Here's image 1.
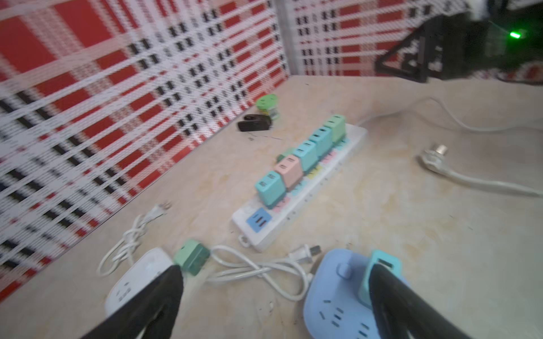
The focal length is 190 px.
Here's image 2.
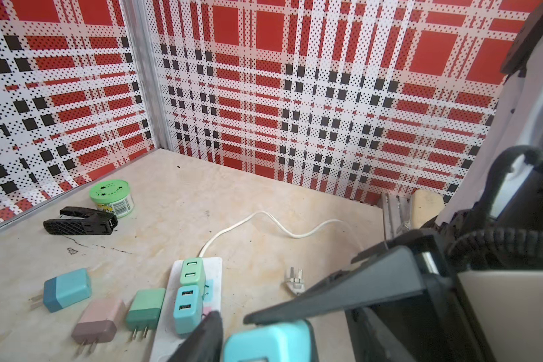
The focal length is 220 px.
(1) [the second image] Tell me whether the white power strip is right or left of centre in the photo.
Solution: Left.
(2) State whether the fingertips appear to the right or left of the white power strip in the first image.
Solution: Right.
